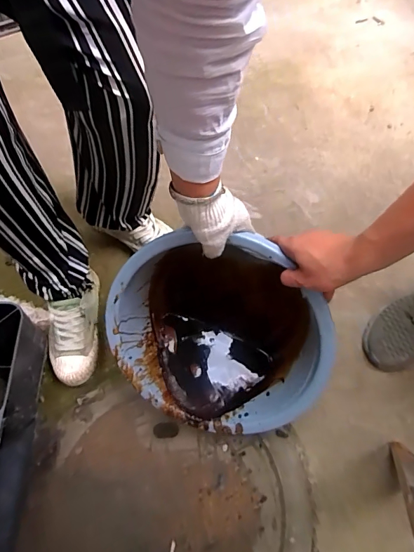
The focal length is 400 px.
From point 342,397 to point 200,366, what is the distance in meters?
0.276

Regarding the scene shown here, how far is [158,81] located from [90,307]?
515 millimetres

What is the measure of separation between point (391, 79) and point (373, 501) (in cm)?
111.5

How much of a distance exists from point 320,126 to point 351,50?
36.1cm

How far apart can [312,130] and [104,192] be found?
629 mm

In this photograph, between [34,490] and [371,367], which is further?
[371,367]

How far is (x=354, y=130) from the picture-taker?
106.0 cm

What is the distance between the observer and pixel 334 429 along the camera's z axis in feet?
2.385

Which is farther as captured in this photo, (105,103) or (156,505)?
(156,505)

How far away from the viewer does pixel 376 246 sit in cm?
40.9

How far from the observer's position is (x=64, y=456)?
2.341 ft

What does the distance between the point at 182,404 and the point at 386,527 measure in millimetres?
393

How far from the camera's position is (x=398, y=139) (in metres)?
1.050

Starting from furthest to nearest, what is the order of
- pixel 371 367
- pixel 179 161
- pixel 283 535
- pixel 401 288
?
pixel 401 288
pixel 371 367
pixel 283 535
pixel 179 161

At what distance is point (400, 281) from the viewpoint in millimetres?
880

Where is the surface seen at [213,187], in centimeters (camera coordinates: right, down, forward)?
(0.8, -10.1, 45.3)

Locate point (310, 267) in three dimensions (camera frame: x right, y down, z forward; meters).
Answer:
(0.124, -0.010, 0.477)

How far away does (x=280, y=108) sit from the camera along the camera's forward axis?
112.3 cm

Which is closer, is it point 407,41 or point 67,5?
point 67,5

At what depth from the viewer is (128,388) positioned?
776 mm

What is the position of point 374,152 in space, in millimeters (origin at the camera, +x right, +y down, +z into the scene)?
(435, -320, 1033)

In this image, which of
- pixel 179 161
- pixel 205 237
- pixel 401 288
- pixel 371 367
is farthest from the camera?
pixel 401 288

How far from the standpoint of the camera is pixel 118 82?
1.561 ft
